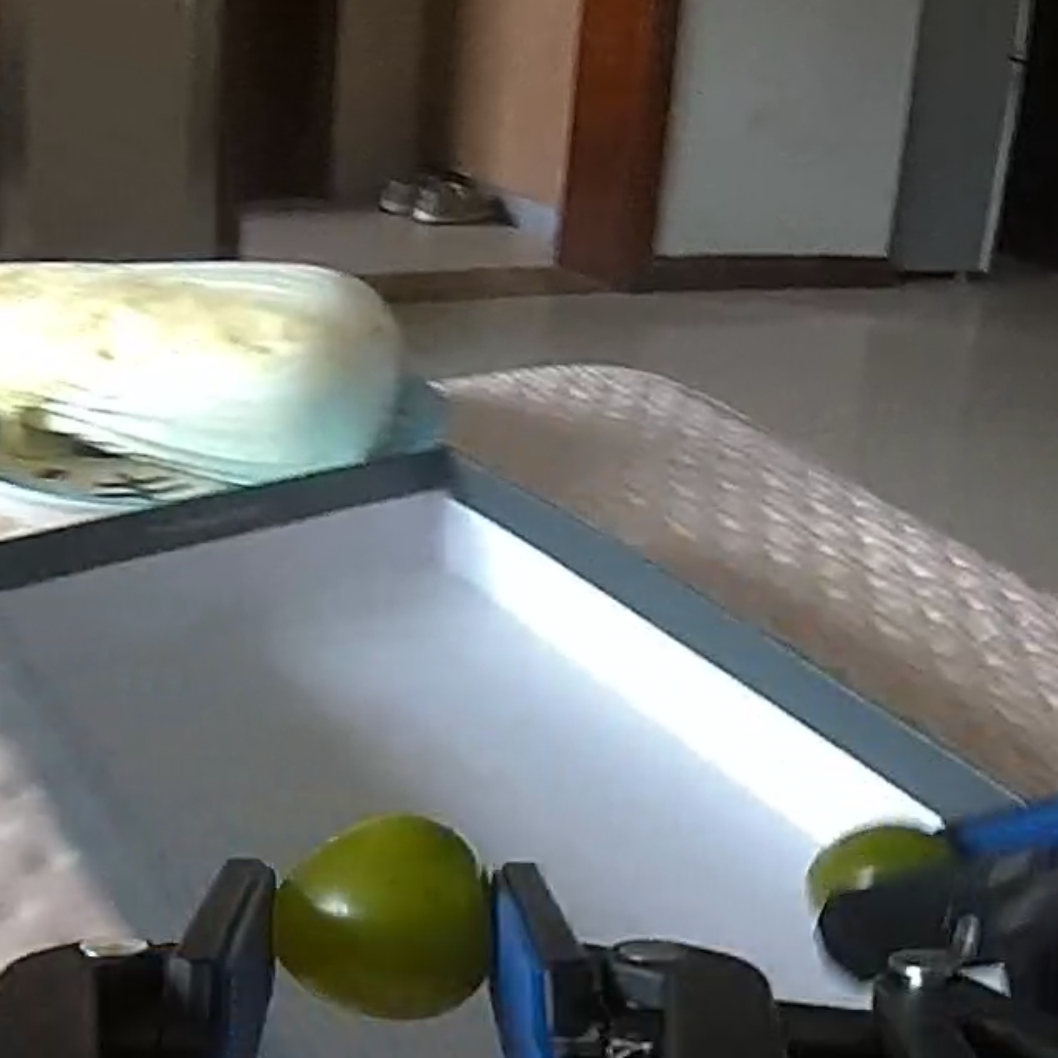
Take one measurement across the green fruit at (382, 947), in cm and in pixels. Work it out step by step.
Real size ≈ 2.4 cm
Endpoints: (382, 817), (382, 1018)
Size in pixels = 1018 − 817 = 201 px
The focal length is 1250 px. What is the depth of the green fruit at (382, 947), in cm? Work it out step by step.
Depth = focal length × real size ÷ size in pixels = 1250 × 2.4 ÷ 201 = 14.9 cm
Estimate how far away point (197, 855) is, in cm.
29.0
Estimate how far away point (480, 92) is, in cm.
326.2
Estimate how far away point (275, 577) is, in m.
0.392
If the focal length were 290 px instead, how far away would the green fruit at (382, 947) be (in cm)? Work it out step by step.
Depth = focal length × real size ÷ size in pixels = 290 × 2.4 ÷ 201 = 3.5 cm
